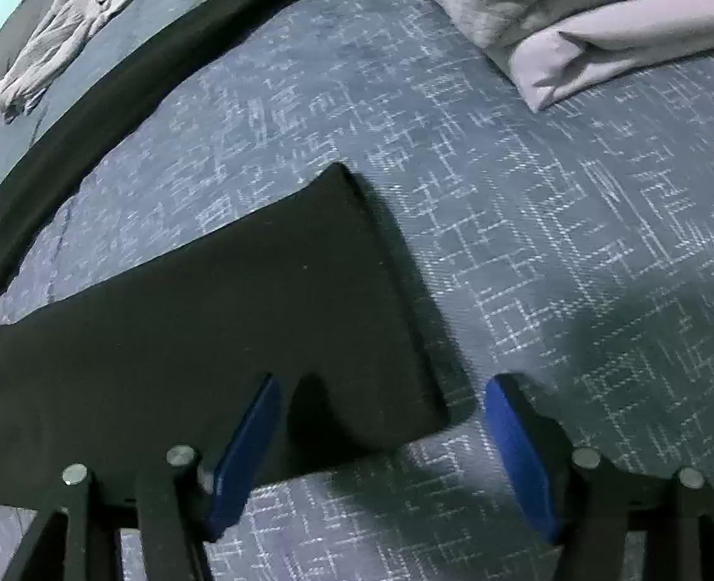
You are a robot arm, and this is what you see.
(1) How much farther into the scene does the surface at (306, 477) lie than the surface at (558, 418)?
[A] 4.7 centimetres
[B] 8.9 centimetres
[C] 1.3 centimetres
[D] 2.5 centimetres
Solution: D
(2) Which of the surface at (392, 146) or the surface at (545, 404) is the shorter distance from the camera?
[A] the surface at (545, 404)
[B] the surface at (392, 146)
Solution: A
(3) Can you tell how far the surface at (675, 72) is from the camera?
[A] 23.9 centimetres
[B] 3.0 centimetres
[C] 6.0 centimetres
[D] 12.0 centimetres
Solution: D
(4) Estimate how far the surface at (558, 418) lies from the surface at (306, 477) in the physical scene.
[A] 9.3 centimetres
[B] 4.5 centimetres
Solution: A
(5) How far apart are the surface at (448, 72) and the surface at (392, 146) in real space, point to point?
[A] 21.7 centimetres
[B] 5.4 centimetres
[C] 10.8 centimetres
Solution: B
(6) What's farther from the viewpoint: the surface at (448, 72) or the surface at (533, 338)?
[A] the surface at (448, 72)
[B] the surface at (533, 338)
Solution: A
